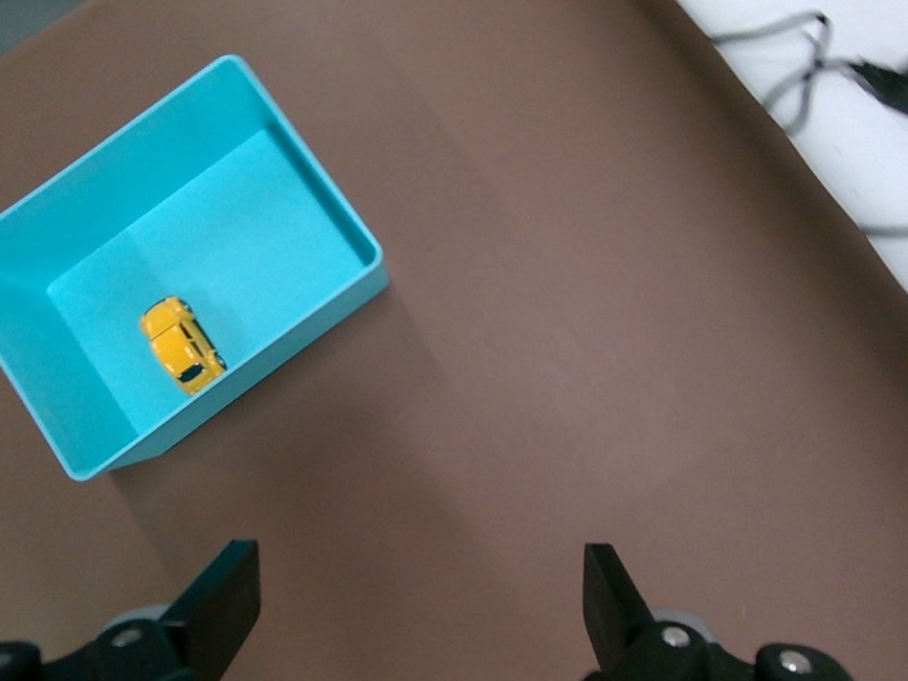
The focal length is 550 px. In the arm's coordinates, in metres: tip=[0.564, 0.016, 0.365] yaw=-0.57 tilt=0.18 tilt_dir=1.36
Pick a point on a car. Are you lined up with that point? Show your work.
Car: at (179, 345)
Where the gripper would land: (473, 439)
Gap right in the picture ≈ -0.279 m
Gap up in the picture ≈ 0.096 m
Picture right, in the arm's axes = (cos(yaw), sin(yaw)) = (cos(-0.57), sin(-0.57)) = (0.842, -0.540)
Picture up, in the arm's axes = (-sin(yaw), cos(yaw)) = (0.540, 0.842)
Move = gap right · picture right + gap up · picture up = -0.279 · (0.842, -0.540) + 0.096 · (0.540, 0.842) = (-0.183, 0.231) m
Target = tip + move = (0.564, 0.016) + (-0.183, 0.231) = (0.381, 0.247) m
Distance to move = √((-0.183)² + 0.231²) = 0.295 m
Lined up (within 0.02 m)? 0.295 ≥ 0.02, so no
